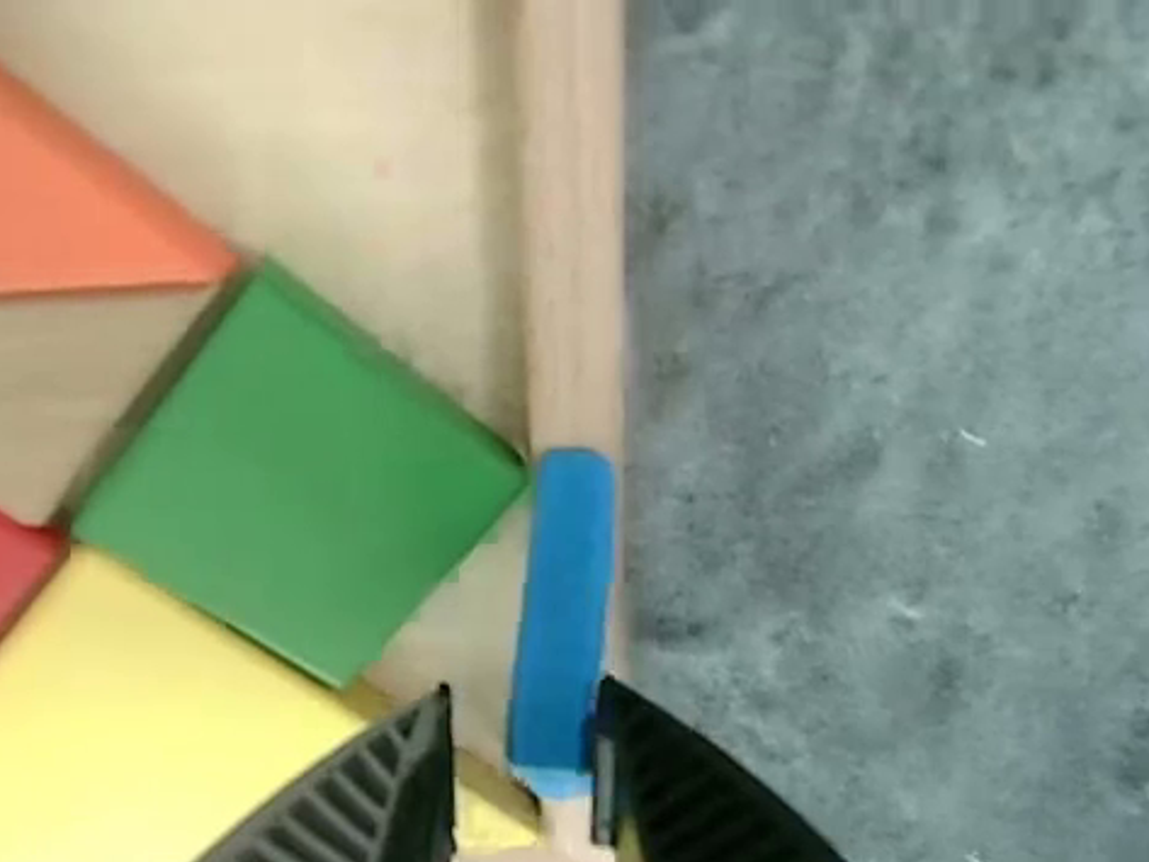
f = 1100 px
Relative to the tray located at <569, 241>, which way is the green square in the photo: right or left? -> Left.
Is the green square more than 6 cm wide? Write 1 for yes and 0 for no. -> 0
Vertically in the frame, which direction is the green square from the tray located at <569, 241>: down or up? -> Down.
